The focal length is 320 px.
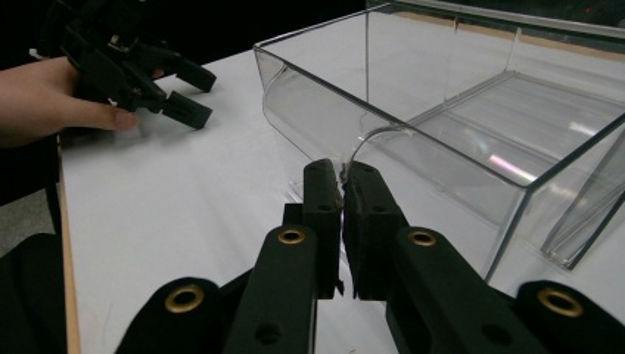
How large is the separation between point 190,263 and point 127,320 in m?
0.043

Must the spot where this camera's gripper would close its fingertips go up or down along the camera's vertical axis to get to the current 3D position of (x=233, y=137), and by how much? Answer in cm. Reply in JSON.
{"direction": "up", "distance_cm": 4.3}

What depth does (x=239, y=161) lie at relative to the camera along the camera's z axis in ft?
0.886

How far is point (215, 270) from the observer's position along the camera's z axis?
0.623 ft

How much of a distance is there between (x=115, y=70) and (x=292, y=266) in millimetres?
275

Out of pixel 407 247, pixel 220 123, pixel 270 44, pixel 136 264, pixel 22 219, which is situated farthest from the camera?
pixel 22 219

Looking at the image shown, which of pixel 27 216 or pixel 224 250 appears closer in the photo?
pixel 224 250

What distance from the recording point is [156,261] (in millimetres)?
200

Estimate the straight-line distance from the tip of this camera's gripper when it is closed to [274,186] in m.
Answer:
0.134

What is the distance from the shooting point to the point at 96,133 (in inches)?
13.25

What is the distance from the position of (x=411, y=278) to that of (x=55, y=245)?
0.350 metres

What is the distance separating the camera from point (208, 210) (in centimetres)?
23.0

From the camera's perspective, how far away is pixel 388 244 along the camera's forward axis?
0.257ft

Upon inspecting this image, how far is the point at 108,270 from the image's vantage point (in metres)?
0.199

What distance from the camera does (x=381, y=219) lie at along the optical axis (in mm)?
77

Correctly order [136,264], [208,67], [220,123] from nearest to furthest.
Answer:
[136,264], [220,123], [208,67]

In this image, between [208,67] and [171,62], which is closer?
[171,62]

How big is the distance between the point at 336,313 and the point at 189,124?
0.228 meters

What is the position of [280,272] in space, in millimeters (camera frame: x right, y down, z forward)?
(-6, 18, 61)

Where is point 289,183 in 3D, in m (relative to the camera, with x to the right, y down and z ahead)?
(-0.016, 0.005, 0.233)

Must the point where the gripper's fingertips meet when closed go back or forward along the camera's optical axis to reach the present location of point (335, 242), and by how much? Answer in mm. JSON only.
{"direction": "back", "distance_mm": 31}

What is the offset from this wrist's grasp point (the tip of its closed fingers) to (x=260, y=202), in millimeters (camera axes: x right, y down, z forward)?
(-46, 12, 117)

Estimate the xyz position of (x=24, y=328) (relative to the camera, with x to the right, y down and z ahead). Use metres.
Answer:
(-0.207, 0.109, 0.229)

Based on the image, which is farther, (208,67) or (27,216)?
(27,216)

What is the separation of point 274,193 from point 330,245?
0.514 feet

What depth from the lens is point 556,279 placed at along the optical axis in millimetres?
161

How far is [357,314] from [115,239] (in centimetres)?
16.9
